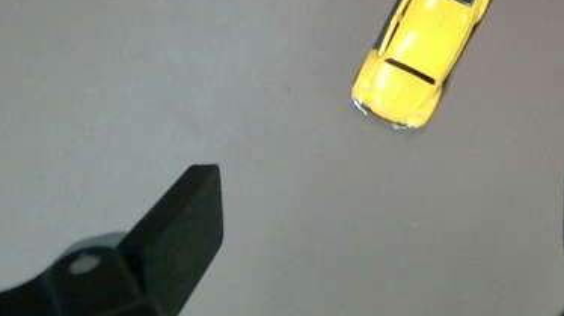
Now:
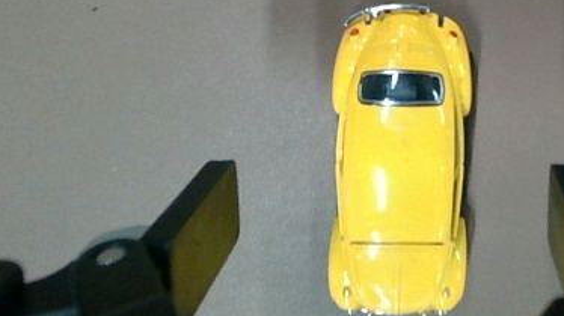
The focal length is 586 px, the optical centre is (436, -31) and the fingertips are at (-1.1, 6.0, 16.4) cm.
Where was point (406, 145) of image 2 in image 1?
[438, 21]
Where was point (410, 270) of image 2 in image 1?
[405, 93]
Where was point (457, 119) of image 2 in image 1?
[471, 22]
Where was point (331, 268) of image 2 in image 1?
[360, 74]
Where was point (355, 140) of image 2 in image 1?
[415, 5]
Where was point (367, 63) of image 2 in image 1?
out of view
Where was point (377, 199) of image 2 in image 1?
[410, 42]
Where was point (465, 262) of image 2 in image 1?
[435, 106]
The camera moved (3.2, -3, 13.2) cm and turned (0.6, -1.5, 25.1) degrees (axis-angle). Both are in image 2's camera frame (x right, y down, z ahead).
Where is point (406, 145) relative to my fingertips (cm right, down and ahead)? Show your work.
Match in image 1: (438, 21)
Lens distortion: small
Without the rotation = (438, 21) rotated by (-0.6, 1.5, -25.1) degrees = (476, 18)
Shift in y = 18 − 145 = -127 px
Pixels from centre = 18 − (-31) = 49 px
Depth = (focal length × move down − pixels from centre × move ahead) / shift = (586 × (-3) − 49 × 13.2) / (-127) = (-1758 − 646.8) / (-127) = -2404.8 / (-127) = 18.9 cm
Right of the camera = (x − centre x) × depth / focal length = (406 − 436) × 18.9 / 586 = -1.0 cm
Down from the camera = (y − centre y) × depth / focal length = (145 − (-31)) × 18.9 / 586 = 5.7 cm
From the fingertips = (right, down, depth) − fingertips = (-1.0, 5.7, 18.9) − (-1.1, 6.0, 16.4) = (0.1, -0.3, 2.5) cm
Would closing now pinch that exact spot? no
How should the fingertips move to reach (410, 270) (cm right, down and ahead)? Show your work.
Match in image 1: (405, 93)
Lens distortion: small
Without the rotation = (405, 93) rotated by (-0.6, 1.5, -25.1) degrees = (477, 97)
Shift in y = 97 − 270 = -173 px
Pixels from centre = 97 − (-31) = 128 px
Depth = (focal length × move down − pixels from centre × move ahead) / shift = (586 × (-3) − 128 × 13.2) / (-173) = (-1758 − 1689.6) / (-173) = -3447.6 / (-173) = 19.9 cm
Right of the camera = (x − centre x) × depth / focal length = (410 − 436) × 19.9 / 586 = -0.9 cm
Down from the camera = (y − centre y) × depth / focal length = (270 − (-31)) × 19.9 / 586 = 10.2 cm
From the fingertips = (right, down, depth) − fingertips = (-0.9, 10.2, 19.9) − (-1.1, 6.0, 16.4) = (0.2, 4.2, 3.5) cm
Would closing now pinch that exact spot? no
